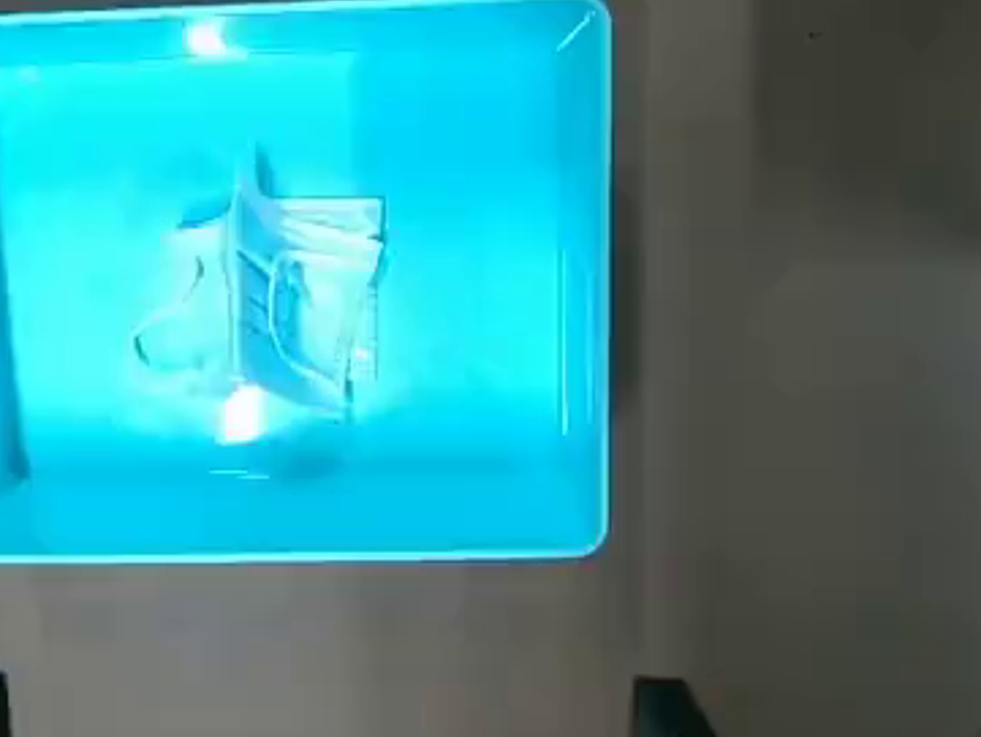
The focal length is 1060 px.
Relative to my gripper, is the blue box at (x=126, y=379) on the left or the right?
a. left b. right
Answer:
a. left
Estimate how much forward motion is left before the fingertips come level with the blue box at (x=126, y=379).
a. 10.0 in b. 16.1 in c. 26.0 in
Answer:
b. 16.1 in
